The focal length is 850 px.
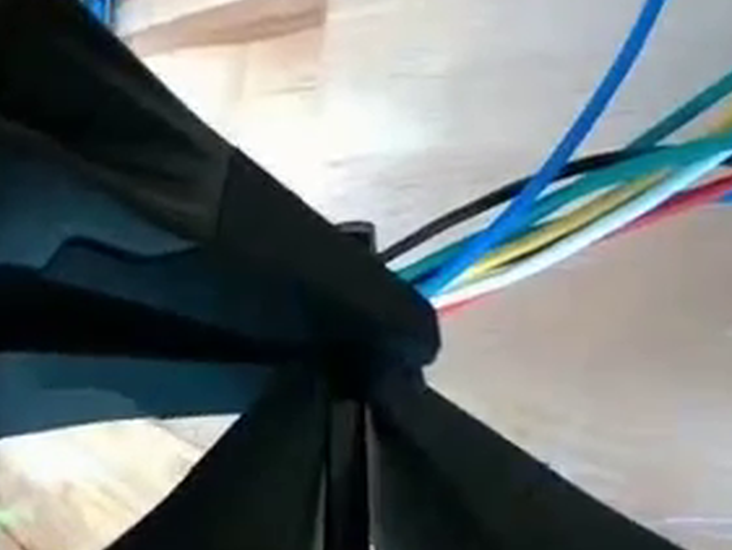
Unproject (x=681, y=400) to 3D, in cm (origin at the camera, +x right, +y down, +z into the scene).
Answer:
(5.0, 2.0, 14.2)

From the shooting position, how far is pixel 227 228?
0.360ft

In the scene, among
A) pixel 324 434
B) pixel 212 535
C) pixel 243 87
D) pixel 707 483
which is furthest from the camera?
pixel 243 87

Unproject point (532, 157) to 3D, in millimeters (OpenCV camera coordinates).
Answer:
(31, -22, 163)

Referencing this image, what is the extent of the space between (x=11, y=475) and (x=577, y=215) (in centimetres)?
33.6

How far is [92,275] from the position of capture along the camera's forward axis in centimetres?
10.5

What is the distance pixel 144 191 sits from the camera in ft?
0.343

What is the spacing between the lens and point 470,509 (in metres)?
0.068

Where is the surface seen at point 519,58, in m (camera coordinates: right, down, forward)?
(0.029, -0.042, 0.166)

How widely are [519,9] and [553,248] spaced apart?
0.049 metres

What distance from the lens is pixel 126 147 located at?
0.365 feet

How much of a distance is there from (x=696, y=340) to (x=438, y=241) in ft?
0.189

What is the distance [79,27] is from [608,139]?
91 millimetres

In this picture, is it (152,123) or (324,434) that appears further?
(152,123)

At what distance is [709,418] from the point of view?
0.455 feet

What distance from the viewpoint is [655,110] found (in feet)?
0.474

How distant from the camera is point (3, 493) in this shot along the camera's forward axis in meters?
0.400

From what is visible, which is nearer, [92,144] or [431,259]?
[92,144]

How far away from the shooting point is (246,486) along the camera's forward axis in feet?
0.230

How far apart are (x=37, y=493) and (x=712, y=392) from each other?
31.2 cm

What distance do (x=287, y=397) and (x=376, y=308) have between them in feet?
0.097

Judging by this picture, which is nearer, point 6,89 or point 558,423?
point 6,89

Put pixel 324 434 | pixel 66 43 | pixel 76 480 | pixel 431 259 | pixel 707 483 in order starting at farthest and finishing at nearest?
1. pixel 76 480
2. pixel 431 259
3. pixel 707 483
4. pixel 66 43
5. pixel 324 434
